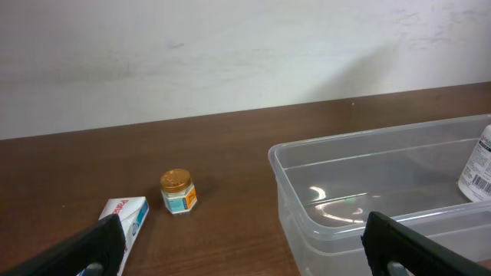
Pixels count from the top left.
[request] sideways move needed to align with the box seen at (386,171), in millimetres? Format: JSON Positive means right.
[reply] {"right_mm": 186}
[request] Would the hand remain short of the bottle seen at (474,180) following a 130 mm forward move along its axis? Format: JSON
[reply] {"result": true}
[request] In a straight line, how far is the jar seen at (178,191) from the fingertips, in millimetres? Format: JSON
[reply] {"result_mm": 241}
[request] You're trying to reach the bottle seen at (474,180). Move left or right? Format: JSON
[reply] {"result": "right"}
